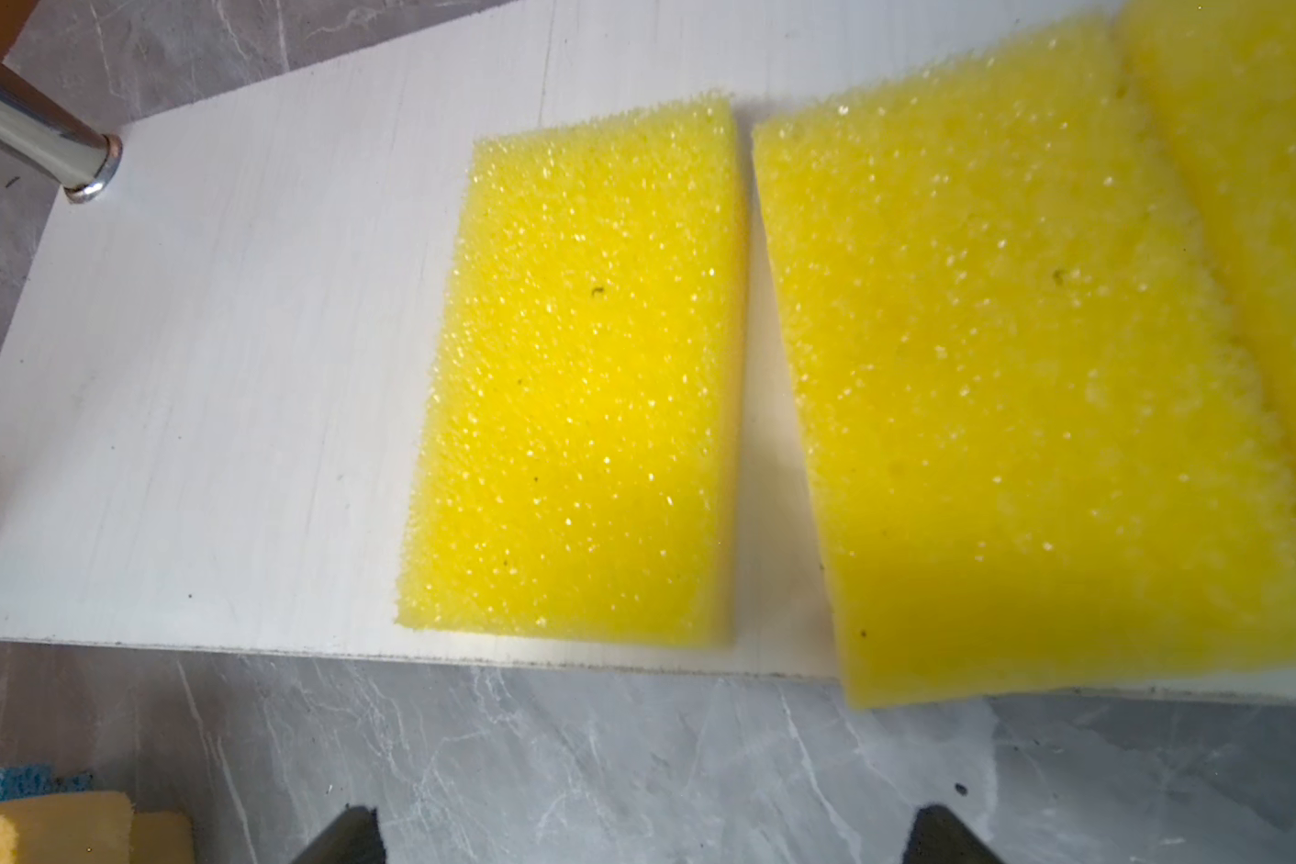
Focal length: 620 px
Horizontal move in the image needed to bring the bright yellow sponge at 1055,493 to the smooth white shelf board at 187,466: left.
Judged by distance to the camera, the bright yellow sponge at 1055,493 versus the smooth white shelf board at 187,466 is closer.
